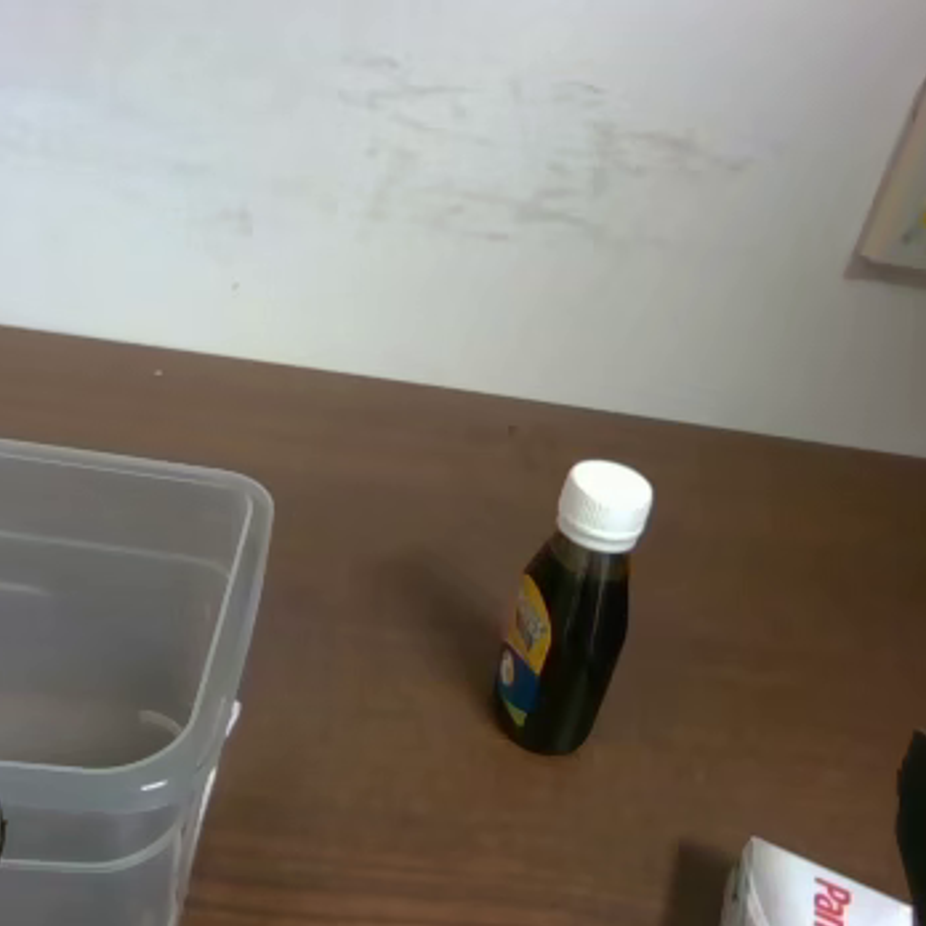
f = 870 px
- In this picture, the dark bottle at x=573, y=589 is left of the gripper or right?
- Easy: right.
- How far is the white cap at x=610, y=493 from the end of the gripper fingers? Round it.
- Looks like 21 centimeters.
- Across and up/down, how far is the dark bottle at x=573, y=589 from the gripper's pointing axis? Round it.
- Move the gripper 5 centimeters right and 9 centimeters down.
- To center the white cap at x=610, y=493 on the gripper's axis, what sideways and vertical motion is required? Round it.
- The in-plane displacement from the gripper axis to the white cap at x=610, y=493 amounts to 7 centimeters right and 6 centimeters down.
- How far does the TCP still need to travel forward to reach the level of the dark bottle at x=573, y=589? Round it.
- 19 centimeters forward.
